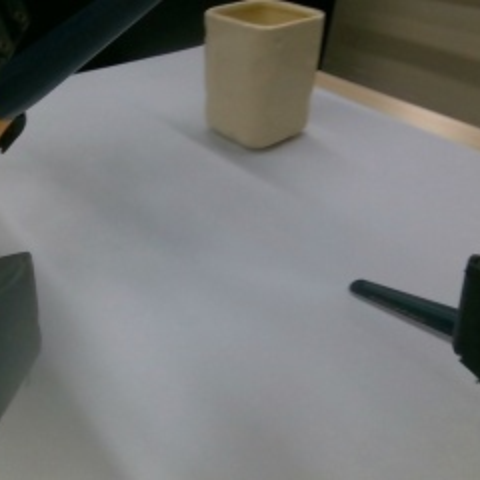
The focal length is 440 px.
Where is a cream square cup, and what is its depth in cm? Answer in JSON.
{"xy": [263, 33], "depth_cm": 33.0}
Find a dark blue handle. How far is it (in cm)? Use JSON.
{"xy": [57, 55], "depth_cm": 14.5}
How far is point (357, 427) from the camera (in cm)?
19.8
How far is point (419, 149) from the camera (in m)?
0.405
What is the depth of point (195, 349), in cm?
23.2
